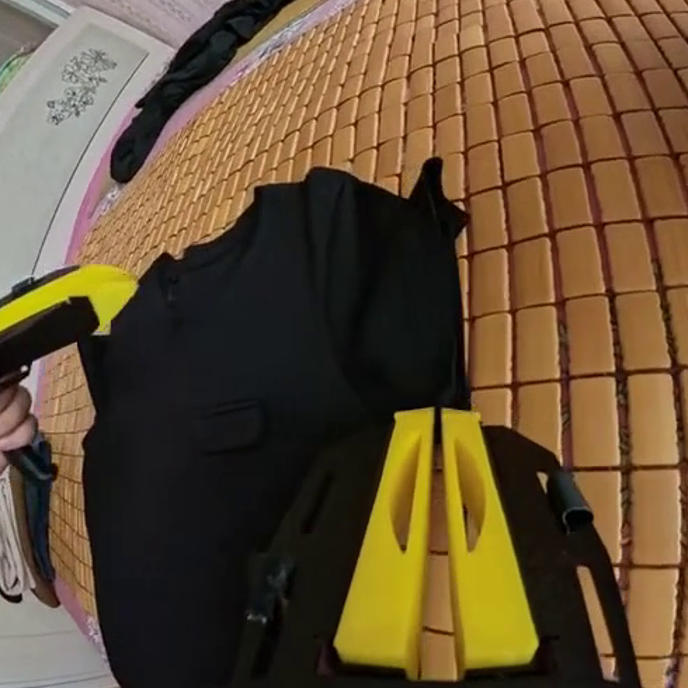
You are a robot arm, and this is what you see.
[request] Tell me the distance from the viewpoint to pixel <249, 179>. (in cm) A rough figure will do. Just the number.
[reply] 44
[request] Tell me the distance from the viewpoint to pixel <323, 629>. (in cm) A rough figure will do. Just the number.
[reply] 6
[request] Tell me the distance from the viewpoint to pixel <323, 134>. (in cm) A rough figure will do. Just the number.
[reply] 37
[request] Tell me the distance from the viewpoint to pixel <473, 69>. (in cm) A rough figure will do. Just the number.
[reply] 27
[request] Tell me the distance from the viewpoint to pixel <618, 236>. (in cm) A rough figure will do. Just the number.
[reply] 17
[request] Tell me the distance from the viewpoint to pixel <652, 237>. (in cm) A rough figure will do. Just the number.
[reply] 16
